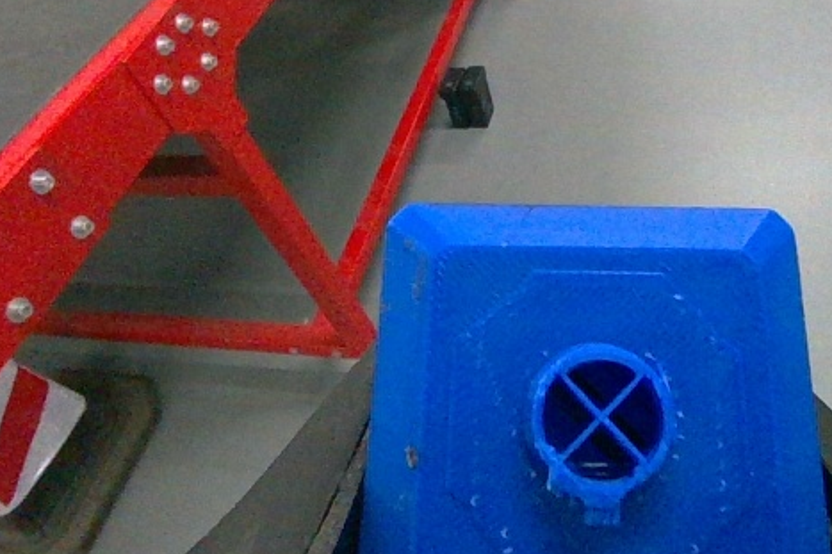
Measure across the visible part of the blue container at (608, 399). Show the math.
Physical size ≈ 4.2 cm
Edges: (375, 399), (811, 399)
Size in the image = 811 - 375 = 436 px
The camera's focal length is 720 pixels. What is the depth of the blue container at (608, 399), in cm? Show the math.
Distance from the camera = focal length * physical size / size in the image = 720 * 4.2 / 436 = 6.9 cm
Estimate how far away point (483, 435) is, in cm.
6.6
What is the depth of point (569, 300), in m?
0.069
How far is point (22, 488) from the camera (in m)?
1.181
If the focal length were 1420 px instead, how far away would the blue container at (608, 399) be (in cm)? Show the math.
Distance from the camera = focal length * physical size / size in the image = 1420 * 4.2 / 436 = 13.7 cm
